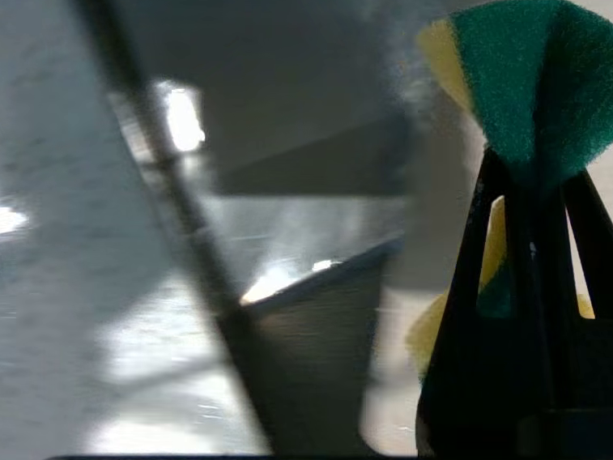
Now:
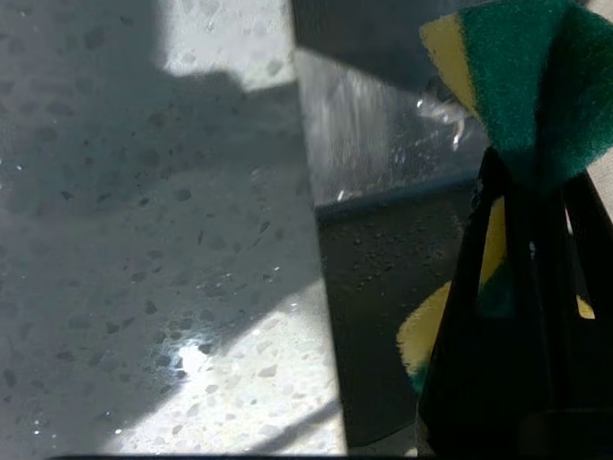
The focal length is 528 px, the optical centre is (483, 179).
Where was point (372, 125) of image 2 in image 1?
[337, 201]
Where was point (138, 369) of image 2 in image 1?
out of view
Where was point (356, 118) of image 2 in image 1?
[321, 198]
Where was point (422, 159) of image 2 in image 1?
[388, 220]
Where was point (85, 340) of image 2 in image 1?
out of view
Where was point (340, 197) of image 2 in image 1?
[318, 268]
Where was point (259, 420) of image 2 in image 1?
out of view
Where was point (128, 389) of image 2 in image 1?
out of view
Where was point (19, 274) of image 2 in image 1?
out of view
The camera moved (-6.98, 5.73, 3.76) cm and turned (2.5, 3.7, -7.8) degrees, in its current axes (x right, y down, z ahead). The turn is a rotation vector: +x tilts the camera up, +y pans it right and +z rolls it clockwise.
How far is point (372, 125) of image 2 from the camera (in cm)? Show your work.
Match in image 1: (337, 201)
Lens distortion: small
Without the rotation = (337, 201) rotated by (-2.5, -3.7, 7.8) degrees = (296, 202)
Shift in y = 202 - 125 = 77 px
Pixels from centre = 202 - 179 = 23 px
Depth = (focal length * move down - pixels from centre * move ahead) / shift = (528 * 5.73 - 23 * 3.76) / 77 = (3025.44 - 86.48) / 77 = 2938.96 / 77 = 38.2 cm
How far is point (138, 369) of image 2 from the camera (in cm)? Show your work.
Match in image 1: out of view, so can't triangulate
Depth by eye ~ 12.2 cm
